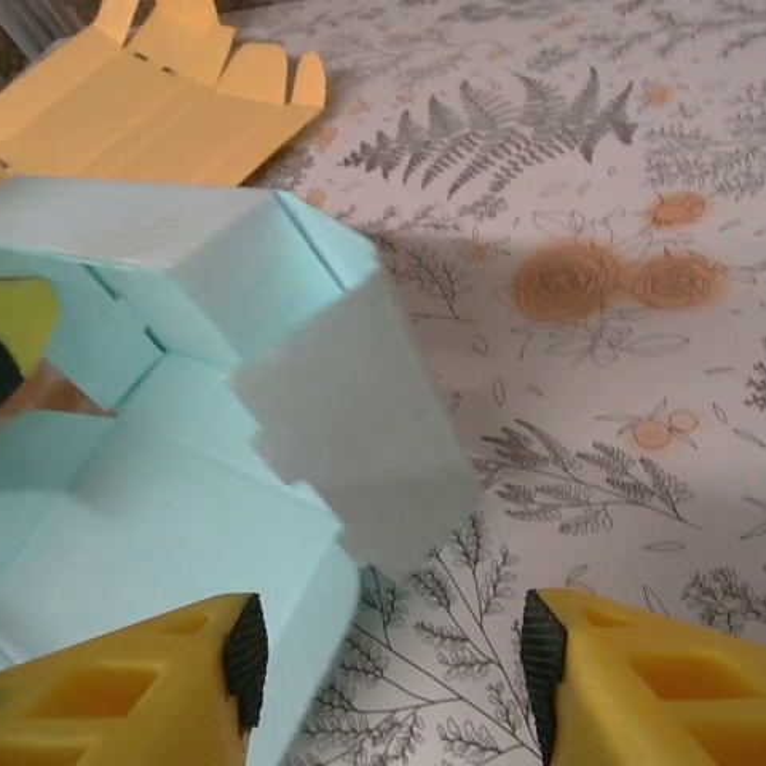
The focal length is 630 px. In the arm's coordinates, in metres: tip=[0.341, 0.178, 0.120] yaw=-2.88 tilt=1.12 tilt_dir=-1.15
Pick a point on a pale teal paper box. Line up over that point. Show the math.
Pale teal paper box: at (278, 454)
Going straight down, the gripper lands at: (515, 729)
Offset right in the picture ≈ -0.031 m
Offset up in the picture ≈ 0.043 m
Picture right, in the arm's axes = (cos(yaw), sin(yaw)) = (cos(-2.88), sin(-2.88)) = (-0.966, -0.259)
Picture up, in the arm's axes = (-sin(yaw), cos(yaw)) = (0.259, -0.966)
Move = offset right × picture right + offset up × picture up = -0.031 × (-0.966, -0.259) + 0.043 × (0.259, -0.966) = (0.041, -0.034) m
Goal = tip + move = (0.341, 0.178) + (0.041, -0.034) = (0.382, 0.144) m
Length of the move = √(0.041² + (-0.034)²) = 0.053 m
Lined up already (within 0.02 m)? 0.053 ≥ 0.02, so no
